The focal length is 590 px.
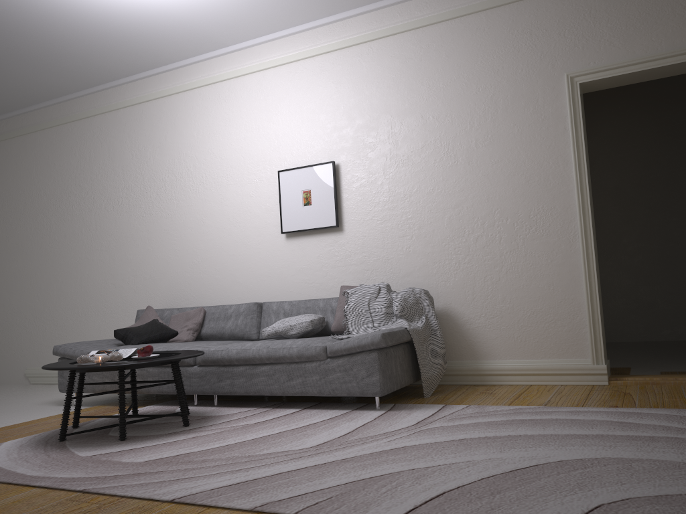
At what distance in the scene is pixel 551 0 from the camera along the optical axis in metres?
4.44

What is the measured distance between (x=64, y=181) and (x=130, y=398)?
117 inches

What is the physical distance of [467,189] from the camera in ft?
15.3

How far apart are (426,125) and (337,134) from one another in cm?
82

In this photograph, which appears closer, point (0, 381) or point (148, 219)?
point (148, 219)

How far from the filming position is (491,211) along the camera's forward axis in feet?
15.0

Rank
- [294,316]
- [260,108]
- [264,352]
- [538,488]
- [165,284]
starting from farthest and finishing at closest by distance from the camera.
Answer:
[165,284] → [260,108] → [294,316] → [264,352] → [538,488]

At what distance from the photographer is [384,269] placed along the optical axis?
16.2ft

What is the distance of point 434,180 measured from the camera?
15.7 ft

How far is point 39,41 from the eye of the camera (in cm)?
532

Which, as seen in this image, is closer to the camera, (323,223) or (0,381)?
(323,223)

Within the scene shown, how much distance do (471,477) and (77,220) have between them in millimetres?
5750

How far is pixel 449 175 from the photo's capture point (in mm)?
4729

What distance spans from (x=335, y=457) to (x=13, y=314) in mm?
5891

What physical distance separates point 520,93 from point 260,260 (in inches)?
105

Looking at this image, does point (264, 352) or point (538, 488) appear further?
point (264, 352)

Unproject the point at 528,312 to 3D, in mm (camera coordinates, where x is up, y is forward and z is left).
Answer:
(-412, 4428, -1210)

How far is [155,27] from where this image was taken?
17.0 ft

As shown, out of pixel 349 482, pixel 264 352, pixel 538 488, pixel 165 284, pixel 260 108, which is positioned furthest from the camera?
pixel 165 284

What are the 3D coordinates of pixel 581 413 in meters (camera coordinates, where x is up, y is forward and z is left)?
(-0.85, 3.26, -1.18)

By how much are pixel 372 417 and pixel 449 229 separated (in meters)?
1.79

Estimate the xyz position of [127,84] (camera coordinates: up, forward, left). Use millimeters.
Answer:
(1839, 6302, 2540)

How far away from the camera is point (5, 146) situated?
23.5ft
